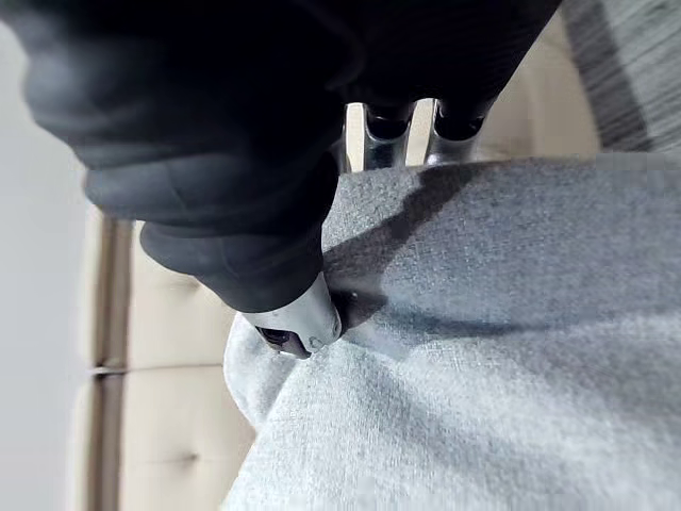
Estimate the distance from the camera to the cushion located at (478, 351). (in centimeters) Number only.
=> 8.9
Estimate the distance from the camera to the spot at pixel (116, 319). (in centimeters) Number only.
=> 83.2
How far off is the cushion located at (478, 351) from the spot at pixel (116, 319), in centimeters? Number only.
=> 96.0
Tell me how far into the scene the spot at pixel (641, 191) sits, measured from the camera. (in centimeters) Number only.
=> 9.1
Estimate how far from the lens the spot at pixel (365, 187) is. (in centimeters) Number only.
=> 10.0
